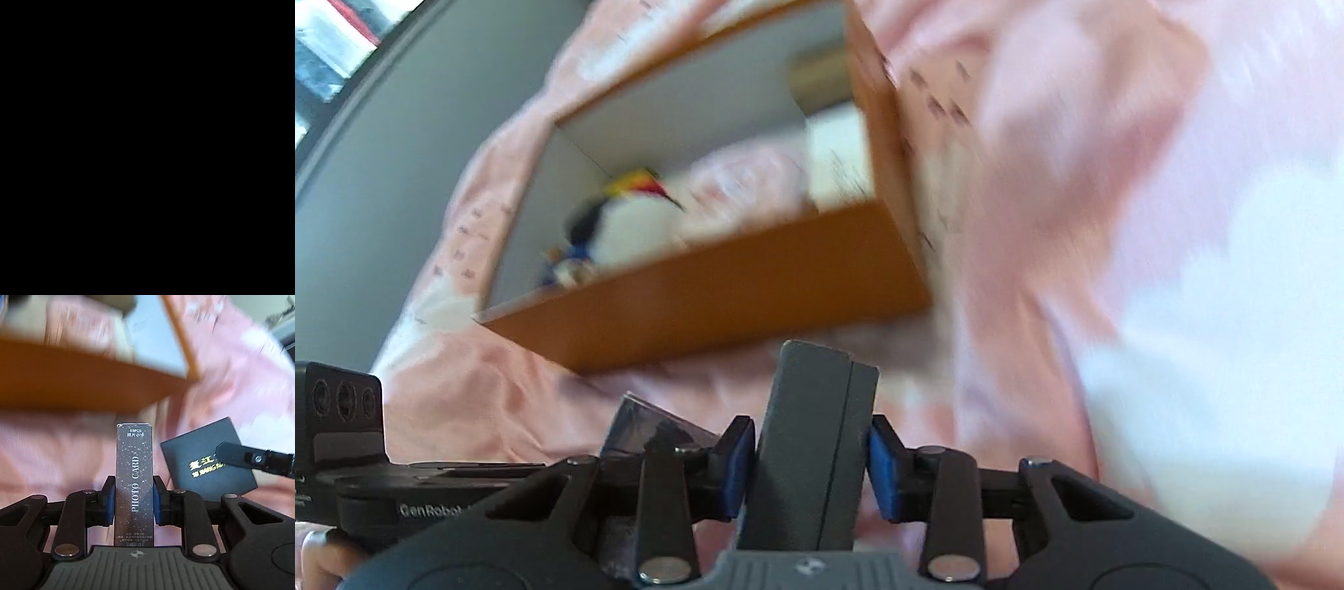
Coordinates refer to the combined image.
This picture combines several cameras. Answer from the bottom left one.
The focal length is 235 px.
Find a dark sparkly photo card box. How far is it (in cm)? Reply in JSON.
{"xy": [135, 474], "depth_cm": 13.6}
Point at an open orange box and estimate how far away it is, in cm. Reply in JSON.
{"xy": [35, 379], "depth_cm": 15.9}
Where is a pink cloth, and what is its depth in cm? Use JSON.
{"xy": [85, 323], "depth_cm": 24.0}
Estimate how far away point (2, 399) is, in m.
0.169
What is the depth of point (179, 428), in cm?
31.0
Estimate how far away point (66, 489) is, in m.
0.210
